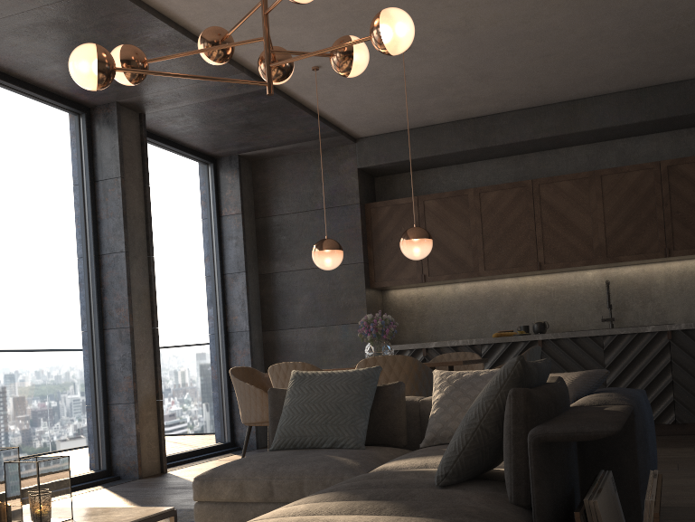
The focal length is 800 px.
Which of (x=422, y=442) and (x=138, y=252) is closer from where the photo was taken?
(x=422, y=442)

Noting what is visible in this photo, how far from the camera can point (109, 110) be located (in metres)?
6.58

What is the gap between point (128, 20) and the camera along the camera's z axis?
515cm

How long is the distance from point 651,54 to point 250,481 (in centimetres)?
482

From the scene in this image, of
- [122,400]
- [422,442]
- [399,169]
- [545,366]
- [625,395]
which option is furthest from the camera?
[399,169]

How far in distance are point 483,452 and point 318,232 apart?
586 cm

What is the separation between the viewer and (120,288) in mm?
6392

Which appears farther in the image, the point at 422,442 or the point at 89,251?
the point at 89,251

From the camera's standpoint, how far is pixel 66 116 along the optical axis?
6.44 m

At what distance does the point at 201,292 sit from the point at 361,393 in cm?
422

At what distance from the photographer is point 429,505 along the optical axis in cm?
217

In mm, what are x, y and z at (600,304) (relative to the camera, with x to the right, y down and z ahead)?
(2421, 415, 7597)

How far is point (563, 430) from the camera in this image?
2179 millimetres

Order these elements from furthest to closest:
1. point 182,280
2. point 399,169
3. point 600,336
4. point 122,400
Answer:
point 399,169
point 182,280
point 600,336
point 122,400

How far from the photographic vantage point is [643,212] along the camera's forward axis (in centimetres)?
721

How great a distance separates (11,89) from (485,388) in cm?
473

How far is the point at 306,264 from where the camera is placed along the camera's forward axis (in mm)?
8278

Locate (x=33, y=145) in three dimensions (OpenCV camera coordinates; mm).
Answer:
(-2315, -845, 6061)

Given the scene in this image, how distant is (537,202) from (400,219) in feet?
4.45

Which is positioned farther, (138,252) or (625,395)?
(138,252)

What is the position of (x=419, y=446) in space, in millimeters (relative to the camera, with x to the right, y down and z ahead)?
(376, 961, 4070)

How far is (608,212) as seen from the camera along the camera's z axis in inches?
289

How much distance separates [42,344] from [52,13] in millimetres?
2295
